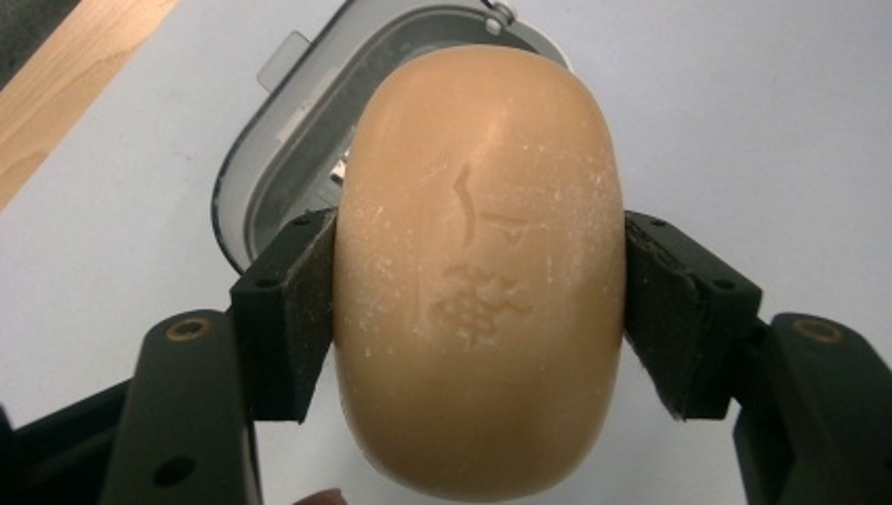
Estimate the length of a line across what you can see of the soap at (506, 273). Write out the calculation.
True span ≈ 5.6 cm
Edge pixels: (335, 273), (623, 273)
Span in pixels = 623 - 335 = 288 px
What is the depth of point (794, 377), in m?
0.06
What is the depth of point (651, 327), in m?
0.09
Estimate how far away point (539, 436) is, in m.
0.08
